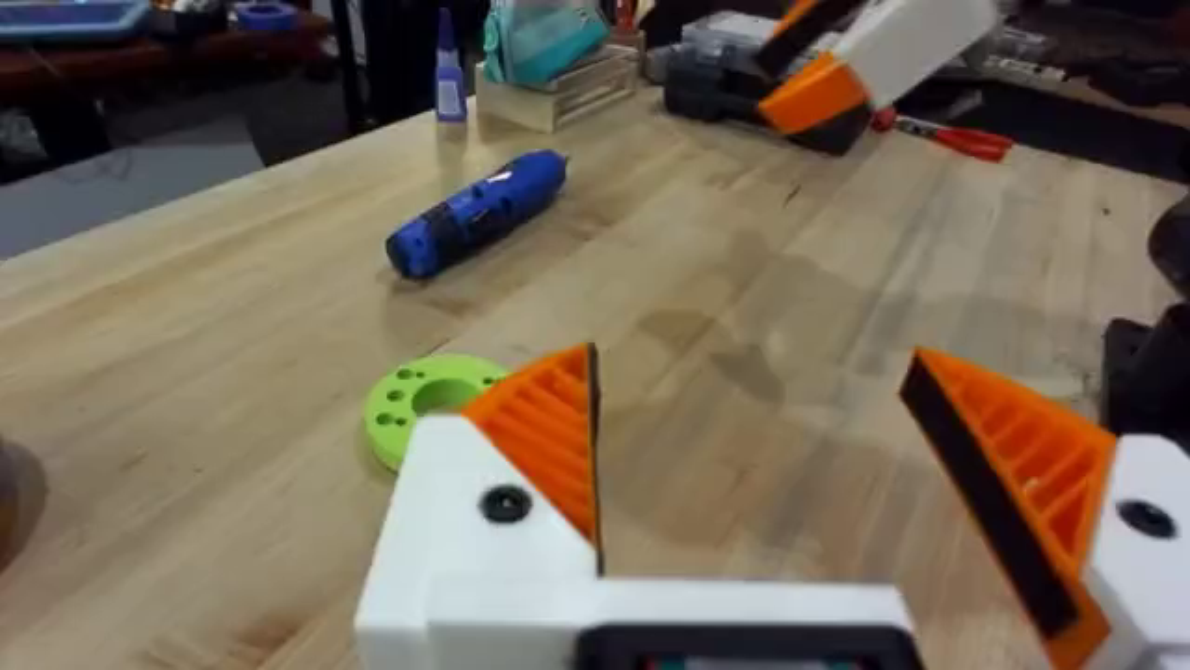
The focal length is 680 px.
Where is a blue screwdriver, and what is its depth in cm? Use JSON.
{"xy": [506, 198], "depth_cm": 55.5}
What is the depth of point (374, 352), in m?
0.446
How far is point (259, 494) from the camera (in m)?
0.352
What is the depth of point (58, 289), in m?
0.480
